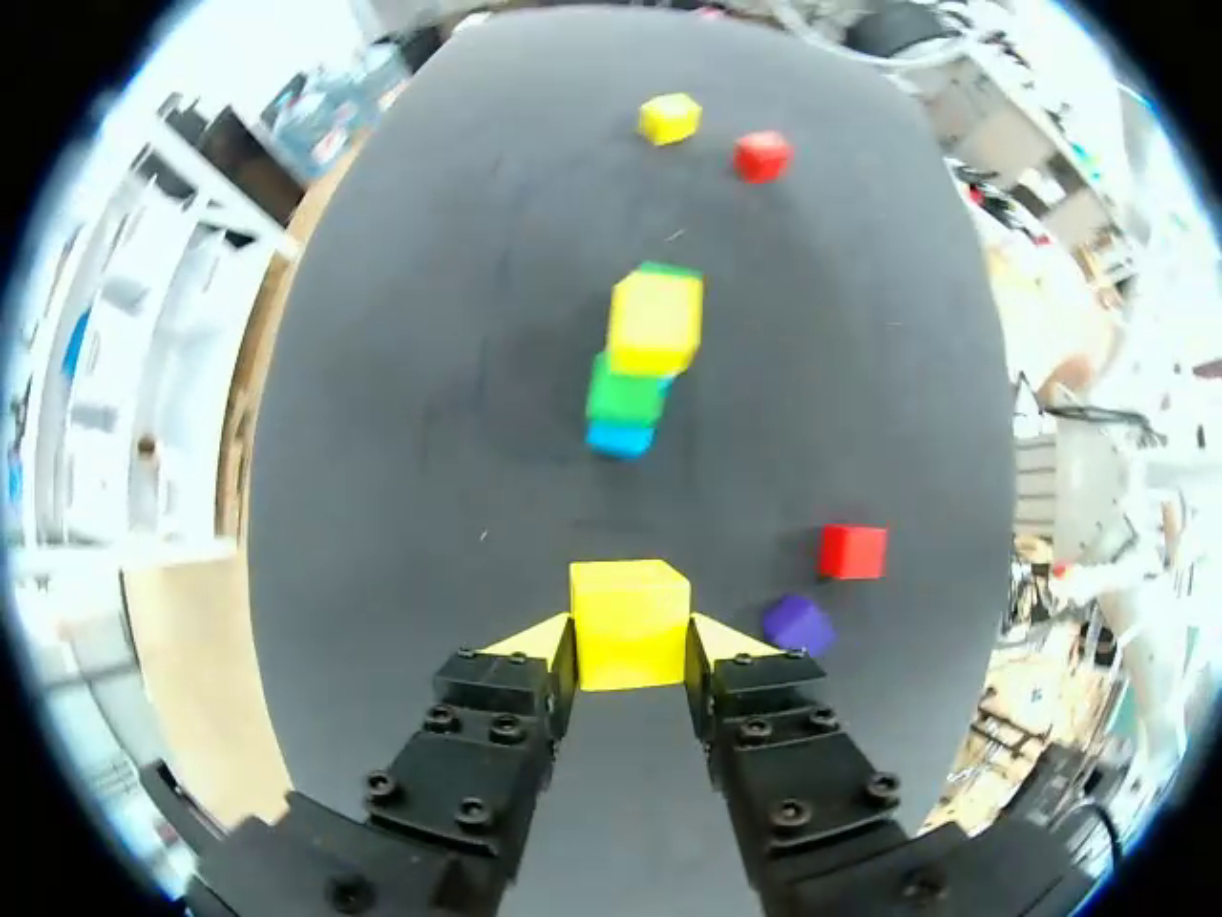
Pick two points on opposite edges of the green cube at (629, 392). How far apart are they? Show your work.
Actual size ≈ 3.3 cm
Endpoints: (590, 385), (663, 399)
Size in the image = √((663 - 590)² + (399 - 385)²) = 74 px
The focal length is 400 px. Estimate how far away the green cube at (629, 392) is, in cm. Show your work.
Distance = focal length · actual size / size in the image = 400 · 3.3 / 74 = 17.8 cm
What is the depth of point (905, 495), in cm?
24.0
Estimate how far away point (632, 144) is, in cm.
25.3
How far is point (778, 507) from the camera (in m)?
0.236
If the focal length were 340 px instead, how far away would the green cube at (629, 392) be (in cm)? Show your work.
Distance = focal length · actual size / size in the image = 340 · 3.3 / 74 = 15.2 cm
